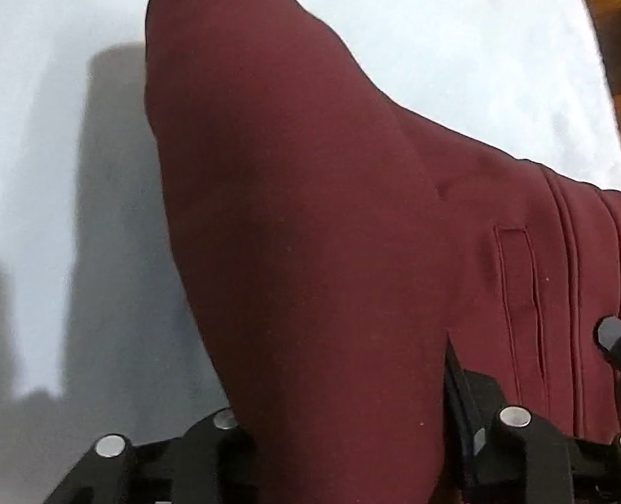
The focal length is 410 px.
Prompt: From this vantage point, how far off is pixel x=559, y=39 in m?
Response: Approx. 0.527 meters.

Prompt: camera to pixel x=242, y=491 longer than camera to pixel x=119, y=146?
Response: No.

Prompt: Note to self: check how much farther pixel x=437, y=105 is from the camera than pixel x=277, y=437. Measure in m.
Response: Approx. 0.225 meters.

Prompt: Please estimate how far pixel x=258, y=468 lies from pixel x=559, y=39. Measure in m.
Response: Approx. 0.743 meters.

Prompt: how far away is pixel x=258, y=468 from the camera in this shot
Measure in m.
Response: Approx. 0.080 meters.

Prompt: What is the distance between the camera and pixel x=249, y=238 in m?
Response: Approx. 0.092 meters.

